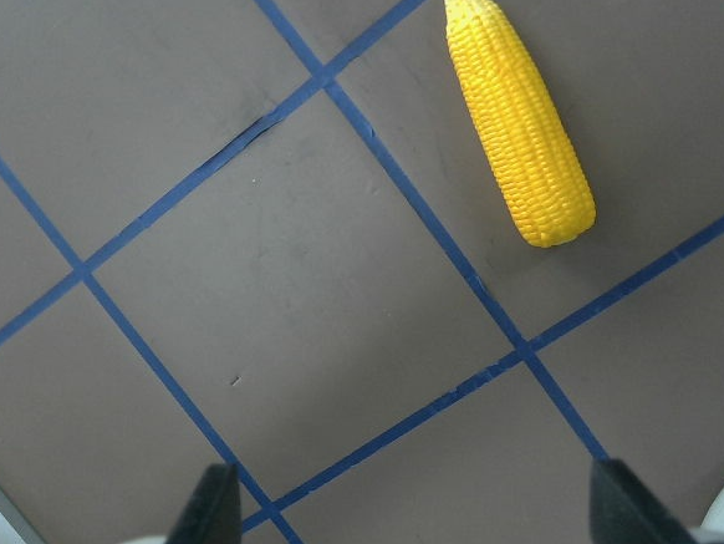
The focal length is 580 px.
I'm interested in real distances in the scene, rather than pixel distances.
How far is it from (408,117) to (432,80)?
29mm

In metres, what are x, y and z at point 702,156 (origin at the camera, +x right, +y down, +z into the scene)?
(0.223, -0.076, 0.374)

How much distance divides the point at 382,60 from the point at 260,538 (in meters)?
0.381

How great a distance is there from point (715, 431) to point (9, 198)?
54.9cm

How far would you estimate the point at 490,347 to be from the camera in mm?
416

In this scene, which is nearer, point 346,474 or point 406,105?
point 406,105

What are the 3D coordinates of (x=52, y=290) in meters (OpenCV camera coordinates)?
(-0.242, 0.015, 0.452)

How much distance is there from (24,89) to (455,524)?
1.514 feet

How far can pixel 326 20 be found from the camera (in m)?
0.388

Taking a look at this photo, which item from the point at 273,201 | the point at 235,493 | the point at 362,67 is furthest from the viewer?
the point at 273,201

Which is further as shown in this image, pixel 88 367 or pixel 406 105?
pixel 88 367

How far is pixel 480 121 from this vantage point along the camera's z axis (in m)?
0.357

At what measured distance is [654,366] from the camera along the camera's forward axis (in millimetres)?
403

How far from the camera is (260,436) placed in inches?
17.83

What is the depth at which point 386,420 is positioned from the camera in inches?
17.20

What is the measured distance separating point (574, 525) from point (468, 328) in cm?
17.3

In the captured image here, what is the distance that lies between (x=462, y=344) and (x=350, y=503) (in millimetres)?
157

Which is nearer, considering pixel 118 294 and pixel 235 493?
pixel 235 493

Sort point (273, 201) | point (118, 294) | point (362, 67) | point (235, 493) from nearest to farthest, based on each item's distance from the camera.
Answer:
point (235, 493), point (362, 67), point (273, 201), point (118, 294)

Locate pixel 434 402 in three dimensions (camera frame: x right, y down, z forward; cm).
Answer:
(5.4, 9.7, 42.9)

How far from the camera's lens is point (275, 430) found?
0.450 metres

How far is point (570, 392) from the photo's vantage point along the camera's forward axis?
0.415m

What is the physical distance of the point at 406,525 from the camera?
452 mm
